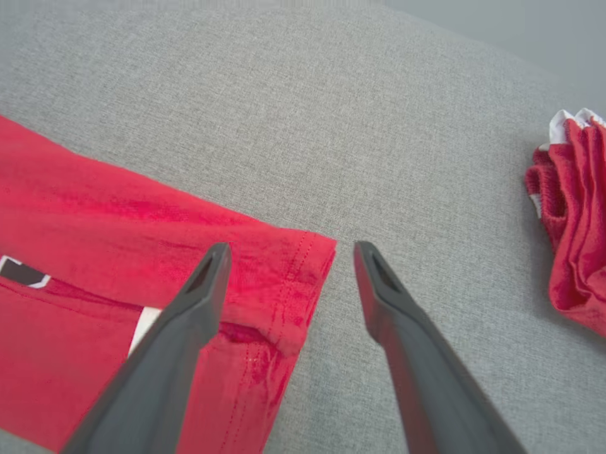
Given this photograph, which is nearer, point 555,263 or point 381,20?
point 555,263

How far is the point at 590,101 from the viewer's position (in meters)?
0.337

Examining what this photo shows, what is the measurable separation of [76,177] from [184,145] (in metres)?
0.068

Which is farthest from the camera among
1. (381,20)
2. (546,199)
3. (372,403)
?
(381,20)

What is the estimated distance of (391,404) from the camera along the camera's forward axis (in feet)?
0.586

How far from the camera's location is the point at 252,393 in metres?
0.152

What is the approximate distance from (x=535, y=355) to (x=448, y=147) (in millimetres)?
157

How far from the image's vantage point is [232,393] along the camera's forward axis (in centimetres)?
15.1

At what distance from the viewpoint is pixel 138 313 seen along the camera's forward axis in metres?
0.159

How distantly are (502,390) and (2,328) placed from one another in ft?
0.923

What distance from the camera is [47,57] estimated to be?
208mm

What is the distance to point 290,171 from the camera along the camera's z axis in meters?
0.214

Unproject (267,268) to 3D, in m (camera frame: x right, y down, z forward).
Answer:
(-0.019, 0.023, 0.170)

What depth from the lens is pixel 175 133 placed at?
205 millimetres

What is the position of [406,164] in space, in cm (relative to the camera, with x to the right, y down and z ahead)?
(7.7, -4.6, 23.8)

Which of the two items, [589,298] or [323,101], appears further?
[323,101]

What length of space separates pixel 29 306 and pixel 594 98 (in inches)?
20.67

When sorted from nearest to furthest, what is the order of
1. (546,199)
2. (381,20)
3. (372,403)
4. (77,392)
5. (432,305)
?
(77,392), (372,403), (432,305), (546,199), (381,20)

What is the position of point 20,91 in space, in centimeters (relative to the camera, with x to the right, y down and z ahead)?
(-19.4, -9.3, 19.3)

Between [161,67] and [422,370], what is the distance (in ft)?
0.833

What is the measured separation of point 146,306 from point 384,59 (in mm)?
279

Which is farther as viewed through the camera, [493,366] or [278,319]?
[493,366]

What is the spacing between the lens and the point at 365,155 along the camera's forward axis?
233 mm
